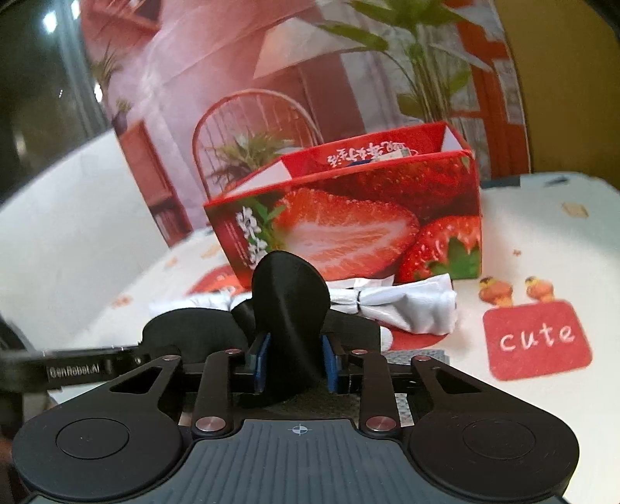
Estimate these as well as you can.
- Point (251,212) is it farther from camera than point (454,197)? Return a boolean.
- True
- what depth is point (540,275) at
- 218 mm.
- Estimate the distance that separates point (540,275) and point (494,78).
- 496 mm.
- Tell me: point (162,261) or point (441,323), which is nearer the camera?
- Point (441,323).
